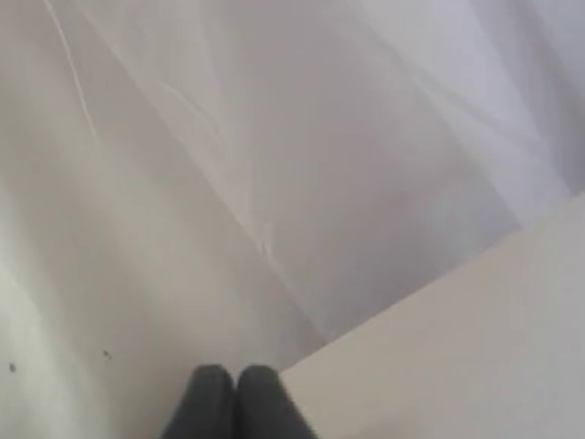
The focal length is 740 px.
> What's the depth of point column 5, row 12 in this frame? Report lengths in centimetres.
about 75 cm
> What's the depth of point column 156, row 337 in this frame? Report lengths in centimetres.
about 84 cm
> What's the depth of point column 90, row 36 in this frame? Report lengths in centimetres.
about 76 cm
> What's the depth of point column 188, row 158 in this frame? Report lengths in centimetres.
about 80 cm
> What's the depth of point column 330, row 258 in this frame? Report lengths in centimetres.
about 83 cm
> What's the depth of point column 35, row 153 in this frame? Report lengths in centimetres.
about 78 cm
